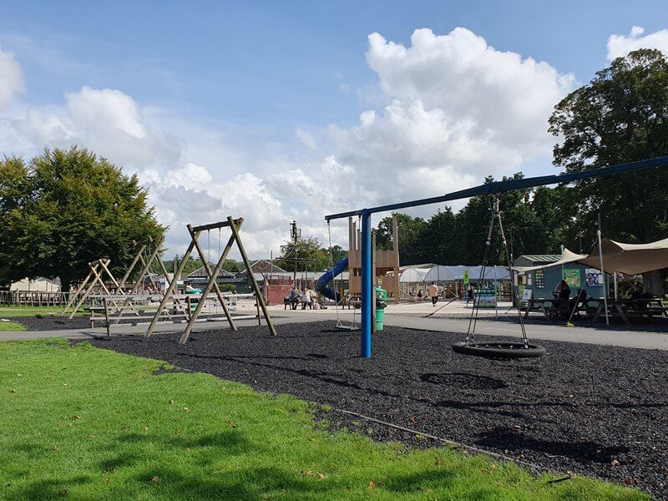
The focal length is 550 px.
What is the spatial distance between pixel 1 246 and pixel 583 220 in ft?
127

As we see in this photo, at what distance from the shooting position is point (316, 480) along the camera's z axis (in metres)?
3.91

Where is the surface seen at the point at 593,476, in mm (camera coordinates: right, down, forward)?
(1864, 1623, 3934)

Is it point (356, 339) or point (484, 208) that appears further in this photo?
point (484, 208)

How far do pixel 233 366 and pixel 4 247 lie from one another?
33130 mm

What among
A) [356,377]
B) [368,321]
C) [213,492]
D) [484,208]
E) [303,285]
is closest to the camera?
[213,492]

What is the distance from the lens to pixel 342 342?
40.5 feet

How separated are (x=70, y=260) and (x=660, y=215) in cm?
3659

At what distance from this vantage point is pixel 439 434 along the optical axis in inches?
198

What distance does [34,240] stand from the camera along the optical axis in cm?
3338

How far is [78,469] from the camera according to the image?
417cm

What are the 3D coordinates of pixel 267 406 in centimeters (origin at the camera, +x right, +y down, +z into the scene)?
(-75, 175, 615)

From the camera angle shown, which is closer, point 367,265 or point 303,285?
point 367,265

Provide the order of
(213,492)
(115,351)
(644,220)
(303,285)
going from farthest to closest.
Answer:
(303,285) > (644,220) > (115,351) > (213,492)

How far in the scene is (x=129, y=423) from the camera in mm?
5395

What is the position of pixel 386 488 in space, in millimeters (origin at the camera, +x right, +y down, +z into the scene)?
(357, 1632, 3746)

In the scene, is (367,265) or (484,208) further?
(484,208)

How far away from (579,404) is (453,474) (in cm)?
288

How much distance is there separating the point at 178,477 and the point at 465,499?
204cm

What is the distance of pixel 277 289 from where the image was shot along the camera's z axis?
43.8m

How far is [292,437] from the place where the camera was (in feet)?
16.3

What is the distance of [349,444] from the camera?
4711 millimetres

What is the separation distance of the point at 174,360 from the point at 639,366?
8040mm
